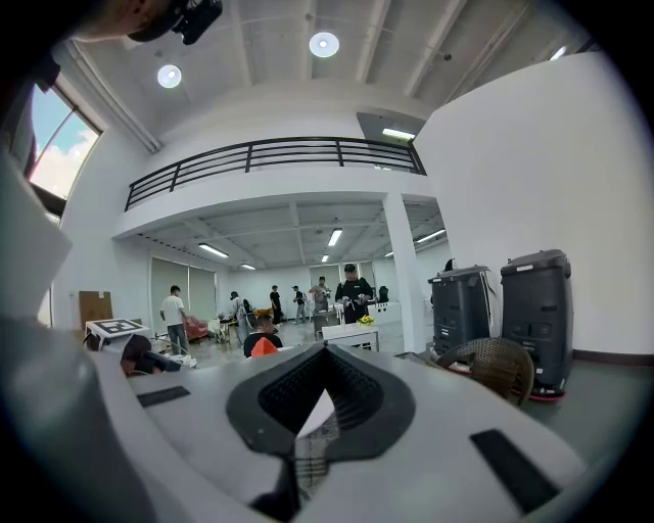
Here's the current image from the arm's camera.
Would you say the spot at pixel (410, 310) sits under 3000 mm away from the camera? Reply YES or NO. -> YES
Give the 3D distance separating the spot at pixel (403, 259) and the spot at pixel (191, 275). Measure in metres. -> 5.905 m
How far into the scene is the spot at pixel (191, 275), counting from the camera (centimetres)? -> 411.1 cm
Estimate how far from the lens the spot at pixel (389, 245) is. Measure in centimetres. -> 479.3 cm
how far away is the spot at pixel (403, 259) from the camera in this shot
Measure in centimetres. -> 191.2 cm
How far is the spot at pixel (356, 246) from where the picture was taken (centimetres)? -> 461.1 cm
